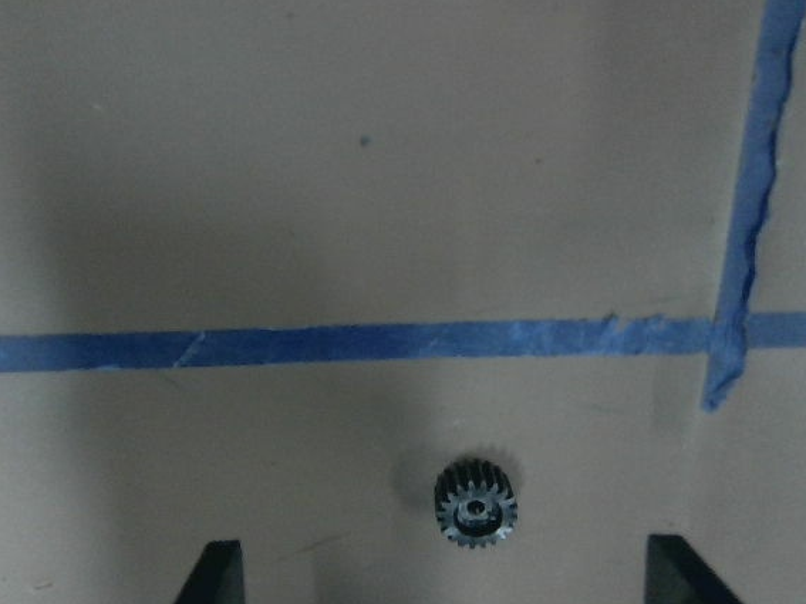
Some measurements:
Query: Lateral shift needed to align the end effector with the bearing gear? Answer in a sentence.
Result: The lateral shift required before the jaws line up with the bearing gear is 11 millimetres right.
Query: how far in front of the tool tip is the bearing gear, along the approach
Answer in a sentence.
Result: Counting only the direction the gripper points, the bearing gear is ahead of the jaw tips by 20 millimetres.
